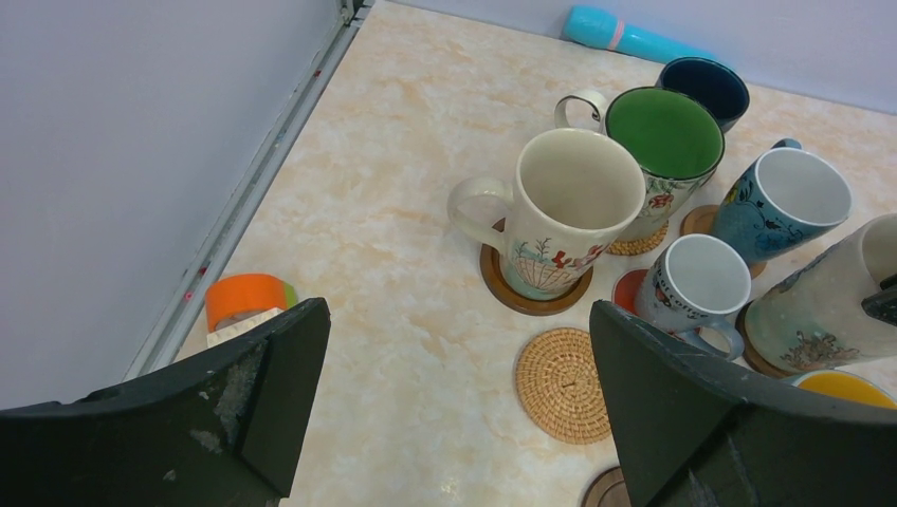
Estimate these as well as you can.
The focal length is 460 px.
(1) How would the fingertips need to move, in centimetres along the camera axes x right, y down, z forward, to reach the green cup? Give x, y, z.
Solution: 18.9, -13.7, 26.8
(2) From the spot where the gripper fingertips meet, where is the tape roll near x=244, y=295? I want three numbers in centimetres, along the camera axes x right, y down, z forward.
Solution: -16.8, 1.4, 21.3
